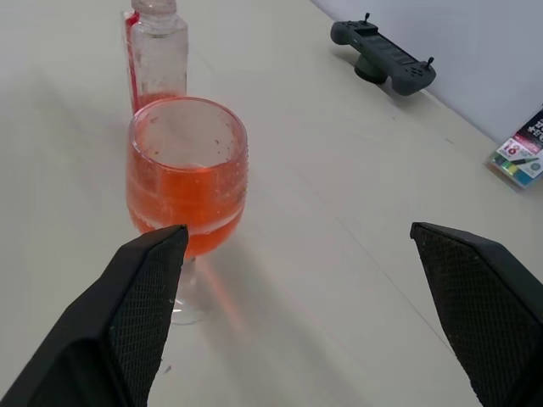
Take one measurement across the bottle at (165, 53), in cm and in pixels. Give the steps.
Real span: about 5.4 cm
Edges: (127, 57), (188, 51)
Span in pixels = sqrt((188 - 127)^2 + (57 - 51)^2) = 61 px
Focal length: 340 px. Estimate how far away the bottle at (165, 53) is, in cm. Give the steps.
Depth = focal length * real span / span in pixels = 340 * 5.4 / 61 = 30.1 cm
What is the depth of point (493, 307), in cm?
6.7
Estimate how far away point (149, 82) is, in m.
0.31
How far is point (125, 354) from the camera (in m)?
0.06
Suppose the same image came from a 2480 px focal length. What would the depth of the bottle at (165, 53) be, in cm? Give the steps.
Depth = focal length * real span / span in pixels = 2480 * 5.4 / 61 = 219.5 cm
